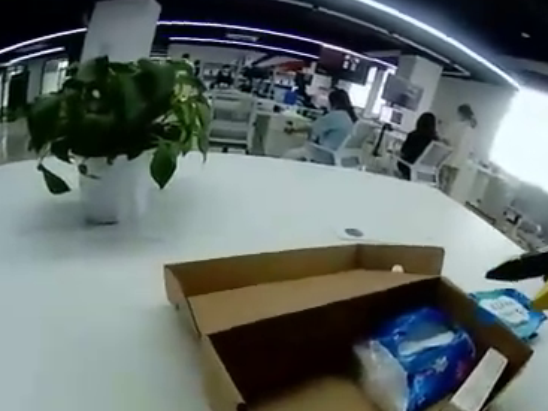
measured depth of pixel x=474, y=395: 19 centimetres.
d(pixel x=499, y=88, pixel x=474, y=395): 596 centimetres.
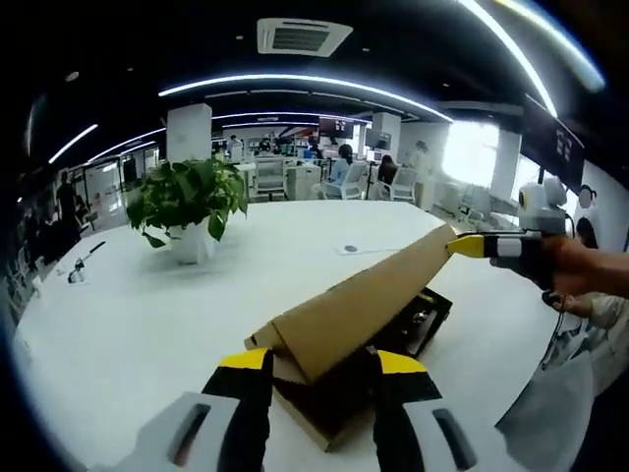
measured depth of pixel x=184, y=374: 24 centimetres.
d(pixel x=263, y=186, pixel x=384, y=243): 275 centimetres.
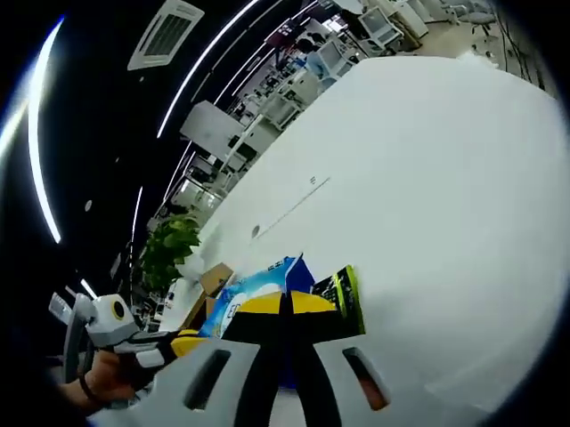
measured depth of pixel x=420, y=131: 22 centimetres.
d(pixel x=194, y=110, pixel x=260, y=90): 225 centimetres.
